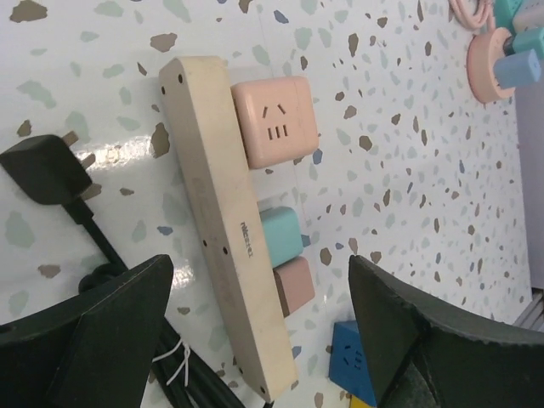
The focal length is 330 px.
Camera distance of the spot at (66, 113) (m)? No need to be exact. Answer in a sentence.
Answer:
The distance between the lens and the spot at (66, 113) is 0.20m.
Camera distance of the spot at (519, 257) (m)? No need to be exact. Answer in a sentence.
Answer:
The distance between the lens and the spot at (519, 257) is 0.61m.
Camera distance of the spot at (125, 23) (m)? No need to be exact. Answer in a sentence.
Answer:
The distance between the lens and the spot at (125, 23) is 0.22m.
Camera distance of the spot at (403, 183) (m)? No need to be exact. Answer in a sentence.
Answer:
The distance between the lens and the spot at (403, 183) is 0.40m.
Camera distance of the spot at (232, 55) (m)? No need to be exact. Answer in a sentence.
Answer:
The distance between the lens and the spot at (232, 55) is 0.26m.
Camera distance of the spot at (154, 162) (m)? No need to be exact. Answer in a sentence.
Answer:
The distance between the lens and the spot at (154, 162) is 0.23m.
